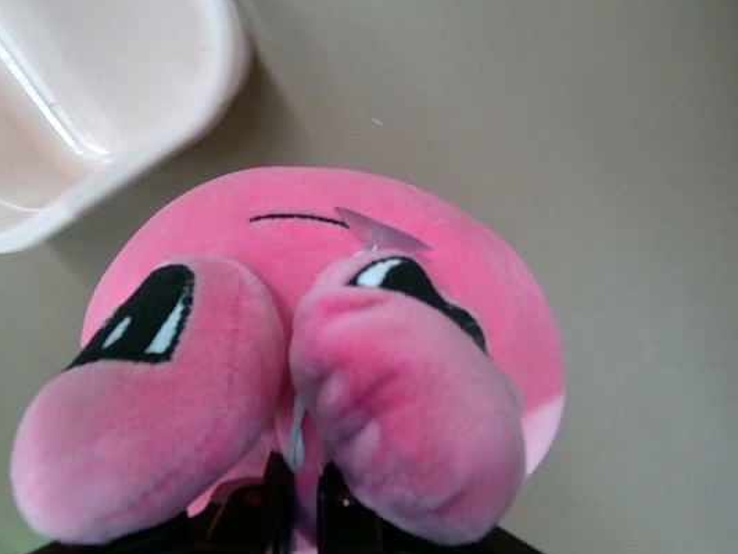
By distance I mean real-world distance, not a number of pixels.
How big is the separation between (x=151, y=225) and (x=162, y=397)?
85mm

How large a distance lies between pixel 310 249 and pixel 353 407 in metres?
0.059

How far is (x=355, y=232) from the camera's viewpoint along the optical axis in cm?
15.1

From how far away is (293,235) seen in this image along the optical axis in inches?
5.86

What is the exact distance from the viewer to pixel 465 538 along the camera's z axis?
0.305ft

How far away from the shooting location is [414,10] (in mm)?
389

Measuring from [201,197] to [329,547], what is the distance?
0.105 metres

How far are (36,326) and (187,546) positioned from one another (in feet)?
1.576

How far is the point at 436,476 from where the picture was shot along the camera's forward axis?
89 millimetres

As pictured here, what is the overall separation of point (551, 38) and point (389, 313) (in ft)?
1.198

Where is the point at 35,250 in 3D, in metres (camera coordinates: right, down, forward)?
(-0.300, -0.024, 0.470)

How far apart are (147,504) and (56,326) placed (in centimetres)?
48.4

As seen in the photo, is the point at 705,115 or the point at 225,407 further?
the point at 705,115

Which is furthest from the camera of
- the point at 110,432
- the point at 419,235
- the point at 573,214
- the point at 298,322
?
the point at 573,214

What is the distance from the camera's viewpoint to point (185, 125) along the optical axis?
1.288 feet

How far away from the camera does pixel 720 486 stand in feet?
1.705

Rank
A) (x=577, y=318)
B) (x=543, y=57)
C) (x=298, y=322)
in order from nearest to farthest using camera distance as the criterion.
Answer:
(x=298, y=322)
(x=543, y=57)
(x=577, y=318)

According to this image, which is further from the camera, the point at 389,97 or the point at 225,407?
the point at 389,97

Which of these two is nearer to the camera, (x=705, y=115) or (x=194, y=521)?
(x=194, y=521)

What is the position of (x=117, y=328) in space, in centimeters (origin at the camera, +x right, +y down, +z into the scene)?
(-4.9, 1.0, 10.2)

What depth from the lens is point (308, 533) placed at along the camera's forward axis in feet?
0.436

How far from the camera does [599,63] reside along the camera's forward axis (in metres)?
0.396

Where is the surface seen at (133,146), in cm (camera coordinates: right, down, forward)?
(-18.0, -10.0, 40.3)
